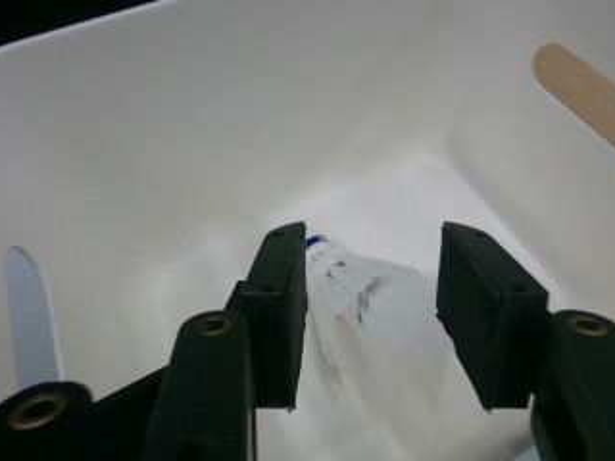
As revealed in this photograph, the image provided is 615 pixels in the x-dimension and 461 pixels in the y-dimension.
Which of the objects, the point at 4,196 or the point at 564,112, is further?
the point at 564,112

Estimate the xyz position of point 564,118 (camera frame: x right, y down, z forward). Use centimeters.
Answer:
(13.4, -5.9, 20.8)

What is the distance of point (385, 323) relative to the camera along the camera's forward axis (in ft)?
0.715

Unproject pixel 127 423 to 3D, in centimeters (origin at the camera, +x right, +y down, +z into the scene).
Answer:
(-2.7, 2.9, 6.4)

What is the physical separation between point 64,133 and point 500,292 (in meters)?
0.179

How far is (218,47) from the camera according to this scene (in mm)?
185

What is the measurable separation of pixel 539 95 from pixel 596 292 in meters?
0.113

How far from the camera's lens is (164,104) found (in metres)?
0.193

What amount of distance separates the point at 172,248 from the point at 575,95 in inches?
9.21

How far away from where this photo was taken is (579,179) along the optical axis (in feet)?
0.693

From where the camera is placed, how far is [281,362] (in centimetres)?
7.9

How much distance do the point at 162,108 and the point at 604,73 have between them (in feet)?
0.661

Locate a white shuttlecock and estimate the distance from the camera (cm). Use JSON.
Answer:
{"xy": [356, 285], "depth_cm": 22.4}

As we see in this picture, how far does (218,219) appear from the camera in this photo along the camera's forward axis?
261mm

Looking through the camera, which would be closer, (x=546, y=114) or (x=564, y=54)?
(x=564, y=54)

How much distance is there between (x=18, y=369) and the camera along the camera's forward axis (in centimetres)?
13.0

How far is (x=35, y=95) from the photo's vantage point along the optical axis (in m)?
0.163

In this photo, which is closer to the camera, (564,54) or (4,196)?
(4,196)
